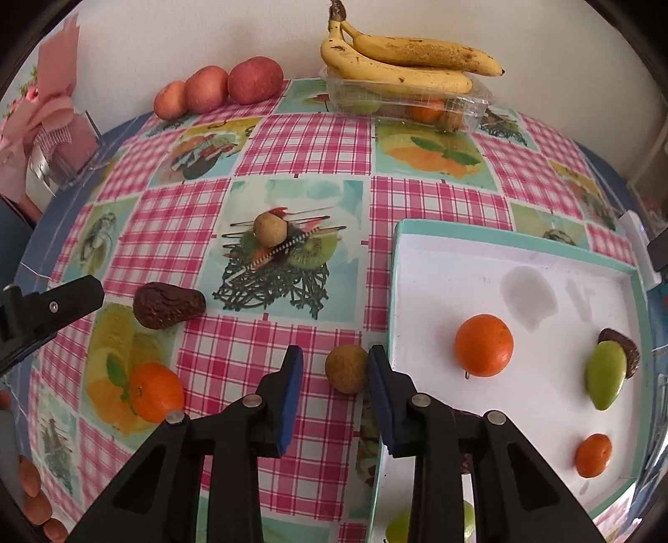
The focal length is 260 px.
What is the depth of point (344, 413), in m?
0.13
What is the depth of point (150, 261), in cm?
18.0
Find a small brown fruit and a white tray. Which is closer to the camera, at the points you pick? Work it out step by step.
Small brown fruit: at (346, 361), depth ~ 12.4 cm
White tray: at (449, 268), depth ~ 15.9 cm
Comparison: 12.4 < 15.9
Closer to the camera: small brown fruit
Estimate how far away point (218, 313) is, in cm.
16.0
